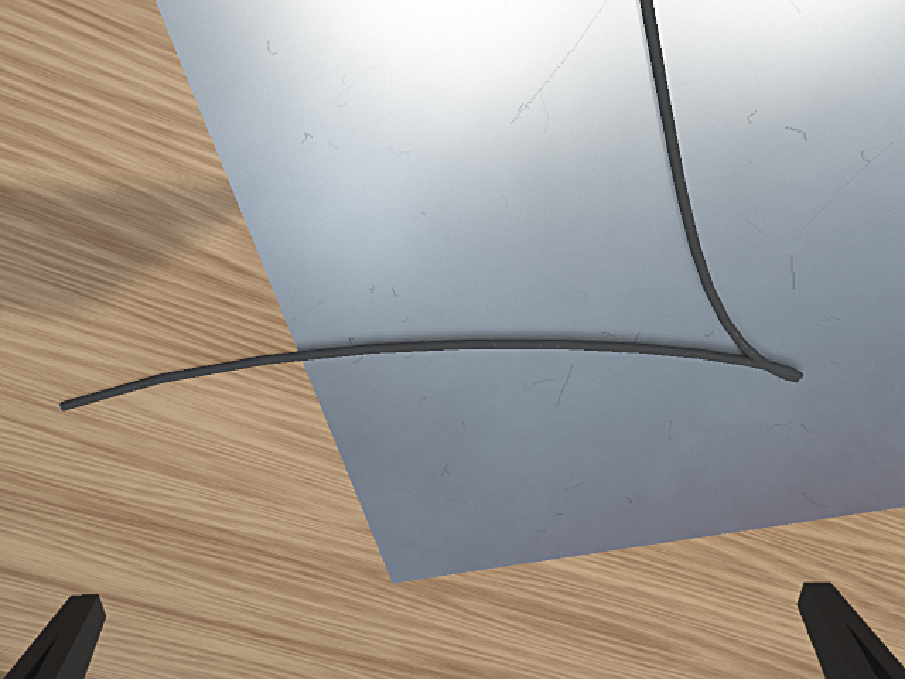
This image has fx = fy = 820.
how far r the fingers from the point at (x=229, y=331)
The fingertips are 0.25 meters from the point at (x=229, y=331).
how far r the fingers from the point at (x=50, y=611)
The fingertips are 0.41 meters from the point at (x=50, y=611).
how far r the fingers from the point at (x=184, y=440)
The fingertips are 0.29 meters from the point at (x=184, y=440).
